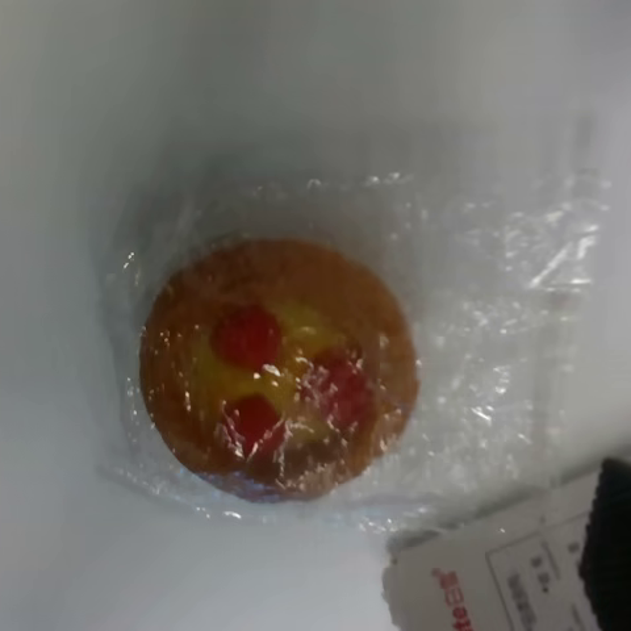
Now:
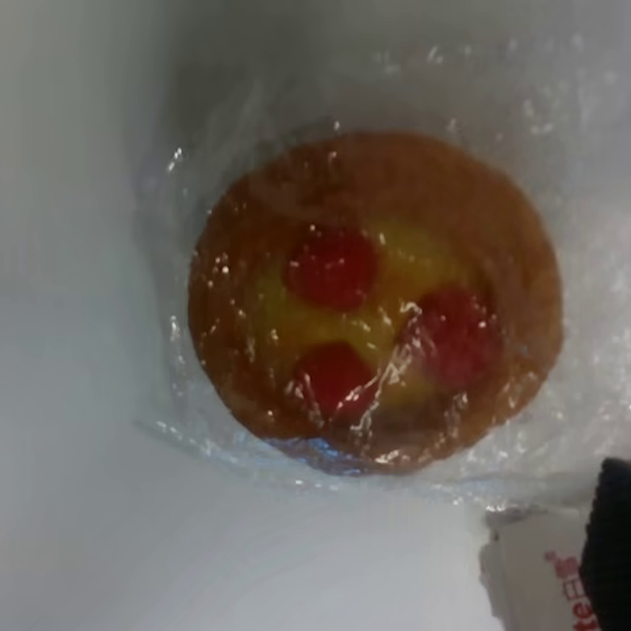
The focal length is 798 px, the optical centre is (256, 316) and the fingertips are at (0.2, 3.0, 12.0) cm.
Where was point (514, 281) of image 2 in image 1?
[376, 344]
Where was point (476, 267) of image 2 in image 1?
[348, 334]
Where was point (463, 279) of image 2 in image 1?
[340, 343]
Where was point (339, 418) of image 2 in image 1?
[257, 454]
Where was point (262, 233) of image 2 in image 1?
[194, 312]
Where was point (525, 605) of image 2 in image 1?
[417, 612]
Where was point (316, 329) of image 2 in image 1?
[237, 384]
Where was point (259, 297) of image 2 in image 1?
[193, 361]
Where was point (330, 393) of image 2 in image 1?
[249, 434]
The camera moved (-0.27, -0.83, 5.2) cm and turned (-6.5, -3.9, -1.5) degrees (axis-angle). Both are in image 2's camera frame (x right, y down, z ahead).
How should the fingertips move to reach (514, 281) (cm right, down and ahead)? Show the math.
In image 1: (376, 344)
Lens distortion: small
With the camera's turn undone = (376, 344) rotated by (6.5, 3.9, 1.5) degrees = (433, 257)
Disparity in x = 433 - 514 = -81 px
Pixels from centre = 433 - 256 = 177 px
Depth = (focal length * move right - pixels from centre * move ahead) / disparity = (798 * (-0.27) - 177 * 5.2) / (-81) = (-215.46 - 920.4) / (-81) = -1135.86 / (-81) = 14.0 cm
Right of the camera = (x - centre x) * depth / focal length = (514 - 256) * 14.0 / 798 = 4.5 cm
Down from the camera = (y - centre y) * depth / focal length = (281 - 316) * 14.0 / 798 = -0.6 cm
From the fingertips = (right, down, depth) - fingertips = (4.5, -0.6, 14.0) - (0.2, 3.0, 12.0) = (4.3, -3.6, 2.0) cm
Between the fingers? no
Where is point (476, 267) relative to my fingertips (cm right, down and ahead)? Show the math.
In image 1: (348, 334)
Lens distortion: small
With the camera's turn undone = (348, 334) rotated by (6.5, 3.9, 1.5) degrees = (405, 246)
Disparity in x = 405 - 476 = -71 px
Pixels from centre = 405 - 256 = 149 px
Depth = (focal length * move right - pixels from centre * move ahead) / disparity = (798 * (-0.27) - 149 * 5.2) / (-71) = (-215.46 - 774.8) / (-71) = -990.26 / (-71) = 13.9 cm
Right of the camera = (x - centre x) * depth / focal length = (476 - 256) * 13.9 / 798 = 3.8 cm
Down from the camera = (y - centre y) * depth / focal length = (267 - 316) * 13.9 / 798 = -0.9 cm
From the fingertips = (right, down, depth) - fingertips = (3.8, -0.9, 13.9) - (0.2, 3.0, 12.0) = (3.6, -3.9, 1.9) cm
Between the fingers? no
